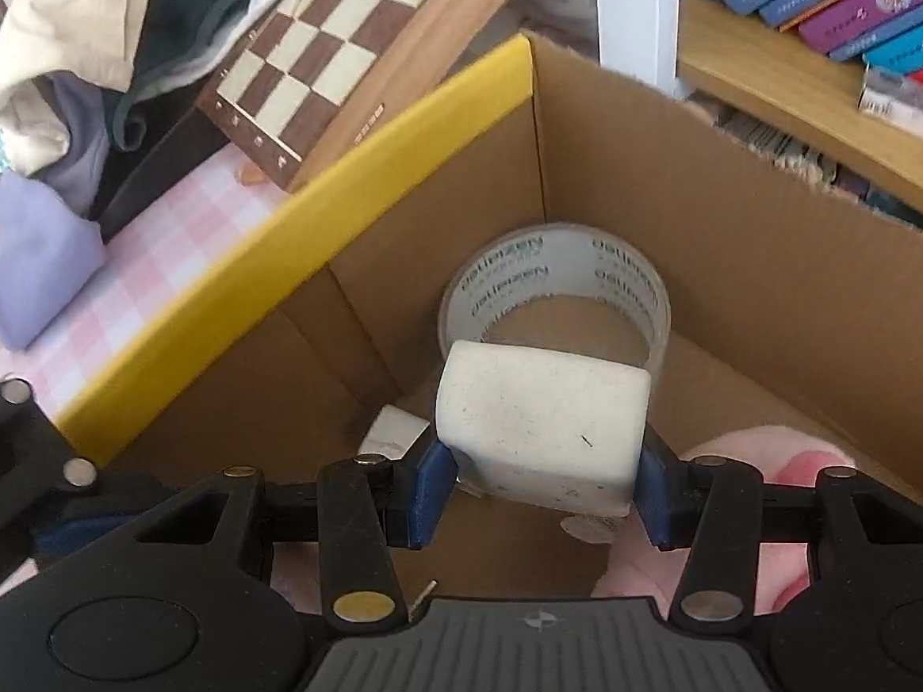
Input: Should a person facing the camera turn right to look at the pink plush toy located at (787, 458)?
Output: no
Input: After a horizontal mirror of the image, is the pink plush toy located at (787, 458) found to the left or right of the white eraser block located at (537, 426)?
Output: left
